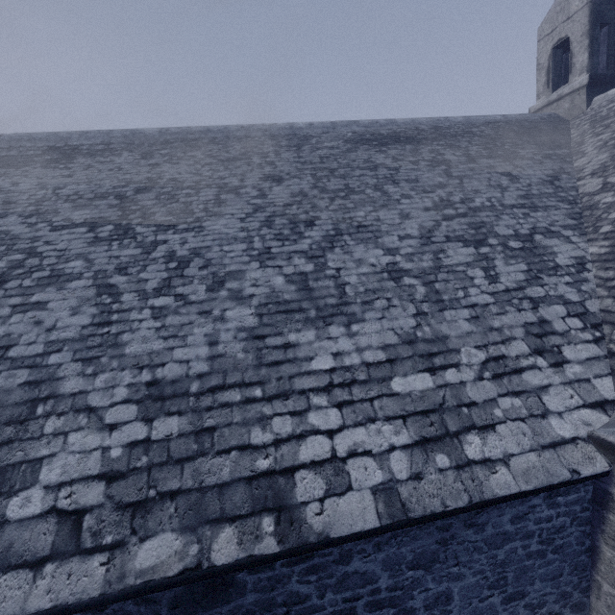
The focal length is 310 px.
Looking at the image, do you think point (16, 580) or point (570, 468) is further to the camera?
point (570, 468)

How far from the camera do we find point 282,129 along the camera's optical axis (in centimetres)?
838

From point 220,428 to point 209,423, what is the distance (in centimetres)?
14

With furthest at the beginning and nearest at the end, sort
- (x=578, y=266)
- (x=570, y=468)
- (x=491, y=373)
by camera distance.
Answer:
(x=578, y=266) > (x=491, y=373) > (x=570, y=468)

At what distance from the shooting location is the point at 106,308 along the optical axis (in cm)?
434

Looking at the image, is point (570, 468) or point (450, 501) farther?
point (570, 468)

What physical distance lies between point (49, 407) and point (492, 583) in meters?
5.46

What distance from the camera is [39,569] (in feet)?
8.65

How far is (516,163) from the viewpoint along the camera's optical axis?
7547 millimetres

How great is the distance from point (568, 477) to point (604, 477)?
63 cm

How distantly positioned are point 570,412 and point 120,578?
5.01m

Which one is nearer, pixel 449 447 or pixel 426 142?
pixel 449 447

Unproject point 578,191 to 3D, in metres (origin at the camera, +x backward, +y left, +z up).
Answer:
(-6.87, -6.07, 2.59)

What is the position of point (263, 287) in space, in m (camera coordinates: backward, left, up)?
(-4.72, 0.67, 0.30)

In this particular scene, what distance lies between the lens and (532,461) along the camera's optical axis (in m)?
3.35

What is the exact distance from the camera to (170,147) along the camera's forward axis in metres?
7.70

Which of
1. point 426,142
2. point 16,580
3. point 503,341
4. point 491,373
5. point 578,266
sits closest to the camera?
point 16,580

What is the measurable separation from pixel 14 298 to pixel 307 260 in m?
4.31

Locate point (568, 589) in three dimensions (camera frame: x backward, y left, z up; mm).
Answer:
(-3789, -3215, -3475)

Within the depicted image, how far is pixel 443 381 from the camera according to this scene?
3908mm

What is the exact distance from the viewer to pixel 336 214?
19.5 ft

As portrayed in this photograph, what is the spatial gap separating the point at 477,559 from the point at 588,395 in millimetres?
2419

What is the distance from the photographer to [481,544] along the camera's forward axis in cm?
345
